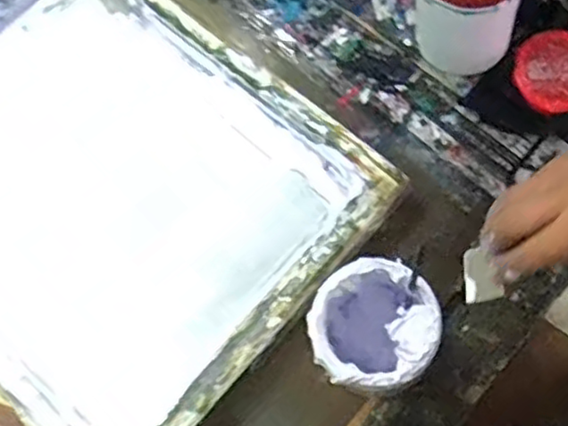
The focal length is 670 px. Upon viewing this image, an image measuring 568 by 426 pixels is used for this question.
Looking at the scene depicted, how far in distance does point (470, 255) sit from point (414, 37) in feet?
1.09

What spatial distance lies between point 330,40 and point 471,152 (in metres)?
0.21

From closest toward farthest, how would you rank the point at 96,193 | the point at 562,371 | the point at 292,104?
the point at 292,104, the point at 96,193, the point at 562,371

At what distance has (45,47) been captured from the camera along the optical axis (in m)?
0.83

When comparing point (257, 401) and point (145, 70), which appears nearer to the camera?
point (257, 401)

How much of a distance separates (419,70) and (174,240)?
0.32 m

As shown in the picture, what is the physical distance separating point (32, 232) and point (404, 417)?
1.422 feet

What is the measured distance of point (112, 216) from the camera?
2.520ft

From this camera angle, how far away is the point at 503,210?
41.8cm

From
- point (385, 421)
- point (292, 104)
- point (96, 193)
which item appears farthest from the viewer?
point (96, 193)

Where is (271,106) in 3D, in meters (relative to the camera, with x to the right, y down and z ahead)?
(-0.011, -0.110, 0.705)

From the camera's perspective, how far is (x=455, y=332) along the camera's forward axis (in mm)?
644

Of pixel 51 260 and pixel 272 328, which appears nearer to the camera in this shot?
pixel 272 328

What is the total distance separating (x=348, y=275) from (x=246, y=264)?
201mm

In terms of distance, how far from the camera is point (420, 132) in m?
0.71

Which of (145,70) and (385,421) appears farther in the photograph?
(145,70)

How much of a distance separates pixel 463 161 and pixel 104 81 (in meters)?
0.42

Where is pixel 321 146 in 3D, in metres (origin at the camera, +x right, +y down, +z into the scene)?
(0.040, -0.068, 0.688)

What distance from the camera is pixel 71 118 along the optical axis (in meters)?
0.81

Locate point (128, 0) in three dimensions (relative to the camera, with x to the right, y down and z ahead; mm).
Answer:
(-168, -236, 782)

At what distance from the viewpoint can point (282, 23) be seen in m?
0.77

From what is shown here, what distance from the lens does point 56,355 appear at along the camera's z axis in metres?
0.71

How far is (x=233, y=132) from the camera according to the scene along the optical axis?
0.74m
